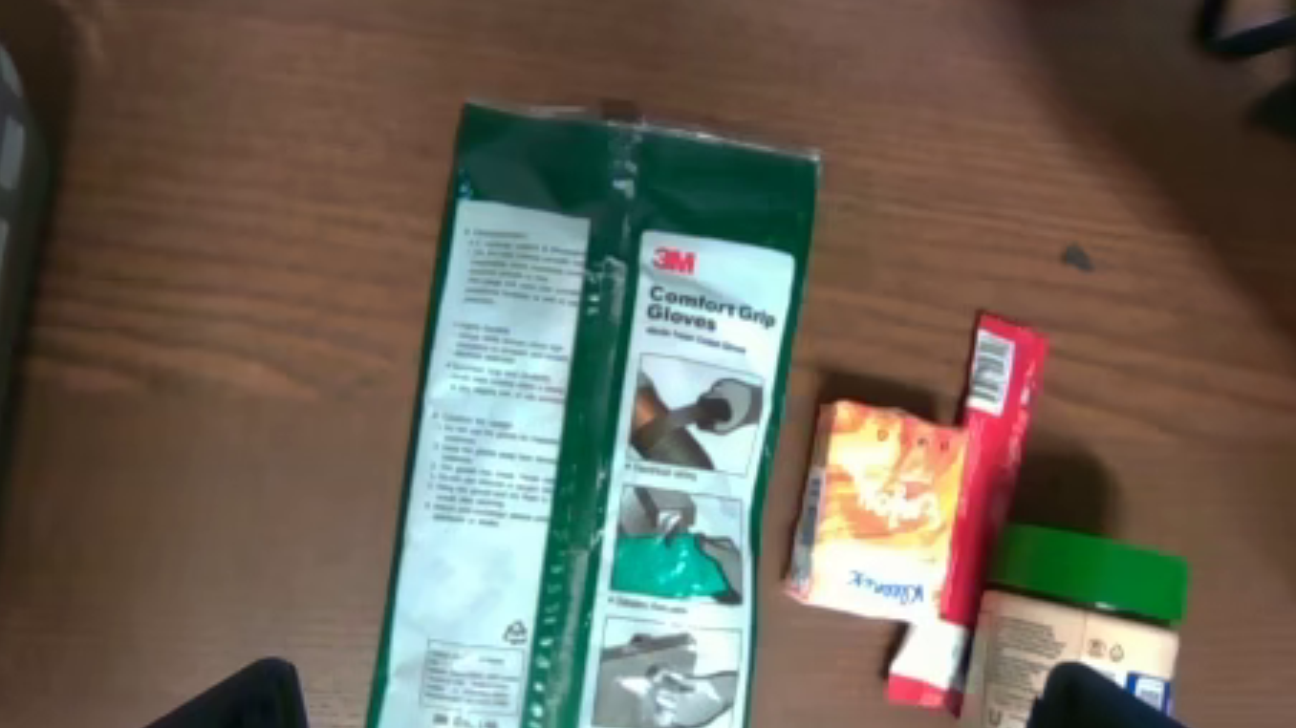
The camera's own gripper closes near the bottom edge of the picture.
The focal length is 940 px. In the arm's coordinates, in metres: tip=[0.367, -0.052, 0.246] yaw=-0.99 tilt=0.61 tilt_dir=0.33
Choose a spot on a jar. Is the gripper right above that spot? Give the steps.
Jar: at (1085, 603)
Spot straight below the gripper: (537, 569)
Offset right in the picture ~ 0.179 m
Offset up in the picture ~ -0.008 m
Picture right, in the arm's axes = (cos(yaw), sin(yaw)) = (cos(-0.99), sin(-0.99)) = (0.549, -0.836)
Picture up, in the arm's axes = (-sin(yaw), cos(yaw)) = (0.836, 0.549)
Move = offset right * picture right + offset up * picture up = 0.179 * (0.549, -0.836) + (-0.008) * (0.836, 0.549) = (0.092, -0.154) m
New position = tip + move = (0.367, -0.052) + (0.092, -0.154) = (0.459, -0.206) m
Distance to move = sqrt(0.092**2 + (-0.154)**2) = 0.179 m
Lined up (within 0.02 m)? 0.179 >= 0.02, so no
